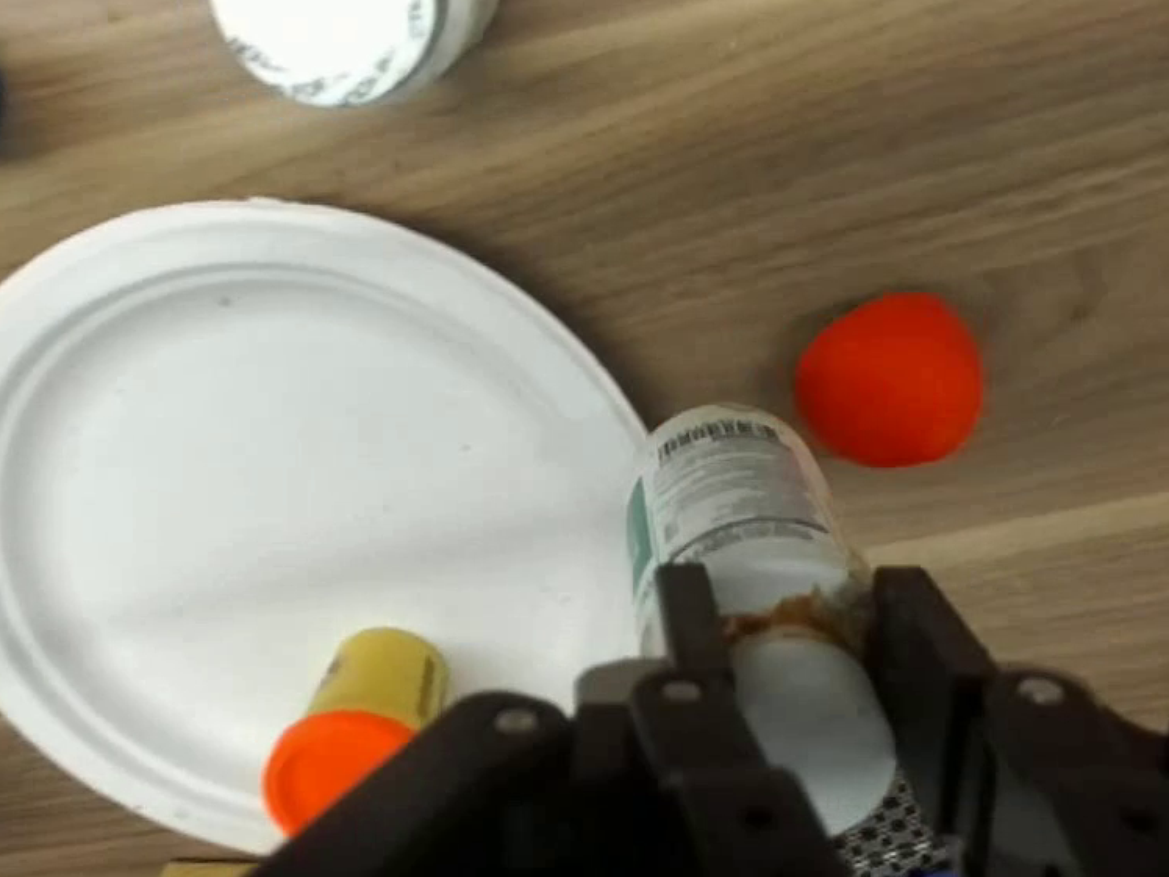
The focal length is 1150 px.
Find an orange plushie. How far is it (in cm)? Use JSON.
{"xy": [894, 382], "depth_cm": 27.8}
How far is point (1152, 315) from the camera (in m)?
0.30
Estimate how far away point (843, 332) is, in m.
0.28
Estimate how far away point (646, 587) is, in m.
0.20
